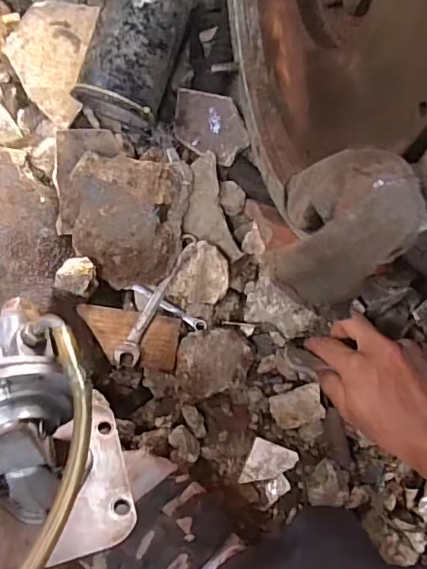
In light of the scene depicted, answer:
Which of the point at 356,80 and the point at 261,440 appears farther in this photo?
the point at 261,440

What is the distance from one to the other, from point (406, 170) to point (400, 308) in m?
0.342

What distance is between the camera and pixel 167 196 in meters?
0.478

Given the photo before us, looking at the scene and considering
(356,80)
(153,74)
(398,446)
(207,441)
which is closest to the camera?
(356,80)

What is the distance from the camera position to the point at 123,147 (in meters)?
0.513

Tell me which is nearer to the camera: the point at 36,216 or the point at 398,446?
the point at 398,446

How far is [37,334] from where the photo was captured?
26.9 cm

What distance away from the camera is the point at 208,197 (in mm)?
496

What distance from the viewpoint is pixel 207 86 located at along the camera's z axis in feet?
1.715

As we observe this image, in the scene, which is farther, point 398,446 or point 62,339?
point 398,446

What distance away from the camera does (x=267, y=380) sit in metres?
0.524

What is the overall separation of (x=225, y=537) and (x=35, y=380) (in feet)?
0.896

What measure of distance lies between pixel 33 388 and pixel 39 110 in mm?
342

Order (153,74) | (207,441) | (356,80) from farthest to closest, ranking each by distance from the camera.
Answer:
(207,441)
(153,74)
(356,80)

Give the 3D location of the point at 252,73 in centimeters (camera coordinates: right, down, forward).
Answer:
(3.2, -17.4, 43.4)

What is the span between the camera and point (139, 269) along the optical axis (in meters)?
0.480

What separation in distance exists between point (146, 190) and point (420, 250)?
0.243 metres

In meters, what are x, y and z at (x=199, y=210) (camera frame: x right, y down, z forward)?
(-0.014, -0.071, 0.502)

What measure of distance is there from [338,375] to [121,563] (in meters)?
0.239

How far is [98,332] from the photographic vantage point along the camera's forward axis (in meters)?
0.485

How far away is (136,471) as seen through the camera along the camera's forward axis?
44.4 centimetres

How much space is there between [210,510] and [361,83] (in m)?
0.368

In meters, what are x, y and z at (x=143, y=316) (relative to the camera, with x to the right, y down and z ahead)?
(-0.067, 0.031, 0.488)
